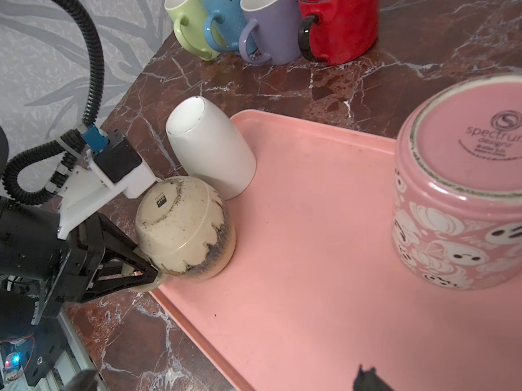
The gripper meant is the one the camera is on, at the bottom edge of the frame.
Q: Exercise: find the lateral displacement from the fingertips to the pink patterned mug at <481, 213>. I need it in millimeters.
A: 122 mm right
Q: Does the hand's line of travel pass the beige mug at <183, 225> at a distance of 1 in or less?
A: no
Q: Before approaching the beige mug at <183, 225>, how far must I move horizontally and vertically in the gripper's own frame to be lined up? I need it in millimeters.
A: 40 mm left; 35 mm down
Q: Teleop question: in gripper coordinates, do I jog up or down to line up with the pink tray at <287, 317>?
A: down
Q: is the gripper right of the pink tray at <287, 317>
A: no
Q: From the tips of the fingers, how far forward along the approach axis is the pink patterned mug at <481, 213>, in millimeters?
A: 60 mm
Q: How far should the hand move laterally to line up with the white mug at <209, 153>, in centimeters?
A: 1.8 cm left
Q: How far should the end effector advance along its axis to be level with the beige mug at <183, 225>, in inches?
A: 7.0 in
